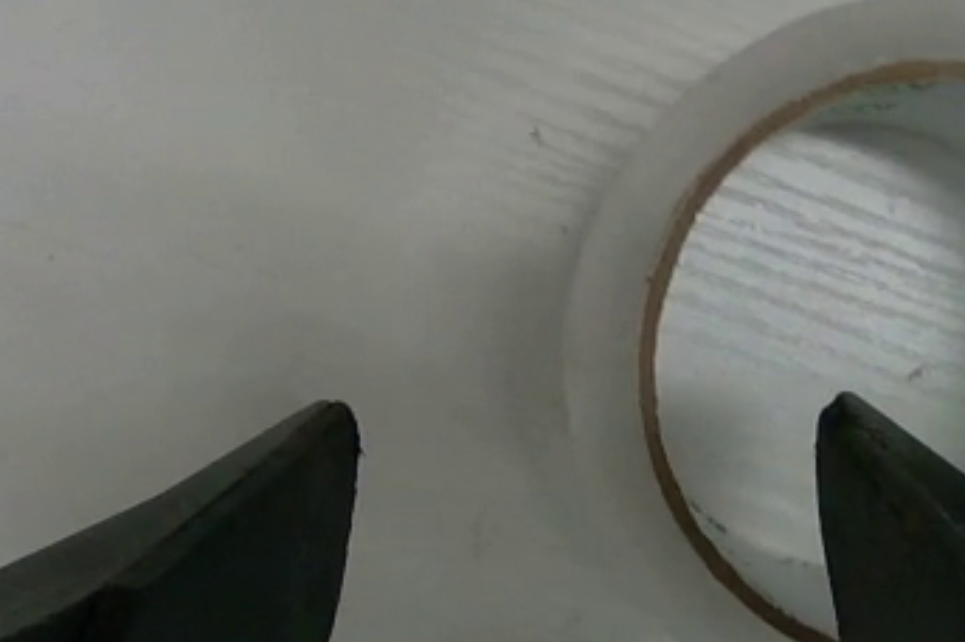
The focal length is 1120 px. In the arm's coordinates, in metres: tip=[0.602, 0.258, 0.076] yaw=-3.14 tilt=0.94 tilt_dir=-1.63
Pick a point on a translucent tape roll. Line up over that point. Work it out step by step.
Translucent tape roll: pixel (932, 43)
Spot straight below the gripper: (583, 416)
Offset right in the picture ≈ 0.046 m
Offset up in the picture ≈ 0.049 m
Picture right, in the arm's axes = (cos(yaw), sin(yaw)) = (cos(-3.14), sin(-3.14)) = (-1.000, -0.002)
Picture up, in the arm's axes = (-sin(yaw), cos(yaw)) = (0.002, -1.000)
Move = offset right × picture right + offset up × picture up = 0.046 × (-1.000, -0.002) + 0.049 × (0.002, -1.000) = (-0.046, -0.049) m
Goal = tip + move = (0.602, 0.258) + (-0.046, -0.049) = (0.556, 0.209) m
Length of the move = √((-0.046)² + (-0.049)²) = 0.067 m
Lined up to begin with (within 0.02 m)? 0.067 ≥ 0.02, so no
